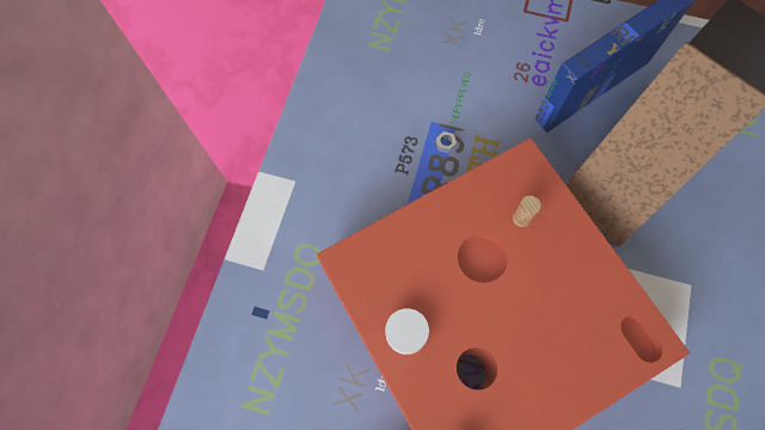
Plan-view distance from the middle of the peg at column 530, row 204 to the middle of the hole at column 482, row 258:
0.04 m
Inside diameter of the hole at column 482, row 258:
0.03 m
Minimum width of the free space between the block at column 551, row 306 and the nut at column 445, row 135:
0.03 m
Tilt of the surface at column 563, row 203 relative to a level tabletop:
0°
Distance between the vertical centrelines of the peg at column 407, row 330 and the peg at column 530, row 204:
0.10 m
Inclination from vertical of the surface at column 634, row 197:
33°
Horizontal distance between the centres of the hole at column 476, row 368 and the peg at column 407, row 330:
0.04 m
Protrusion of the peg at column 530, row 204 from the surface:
0.02 m
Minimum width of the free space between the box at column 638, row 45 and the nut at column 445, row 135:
0.06 m
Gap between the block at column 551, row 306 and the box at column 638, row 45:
0.03 m
